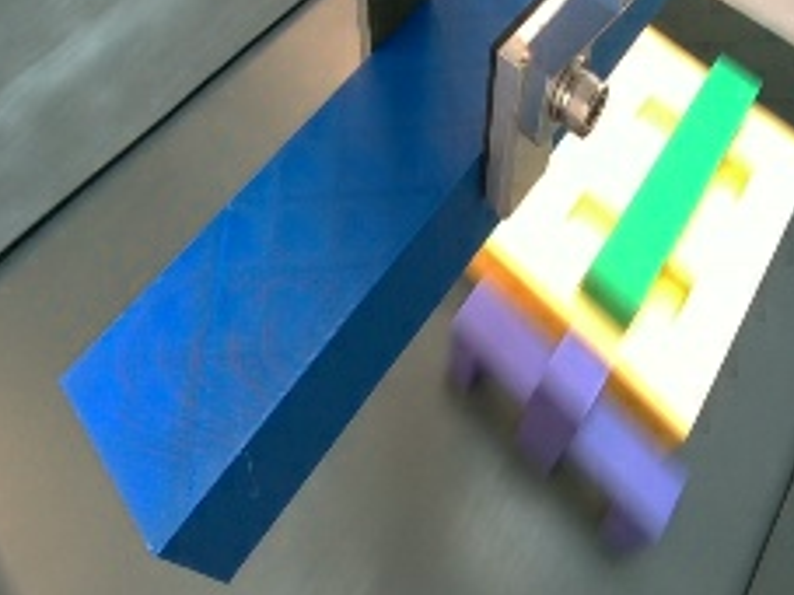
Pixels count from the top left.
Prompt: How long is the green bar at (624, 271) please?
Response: Approximately 8.1in.

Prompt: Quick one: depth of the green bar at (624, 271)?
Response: Roughly 14.3in.

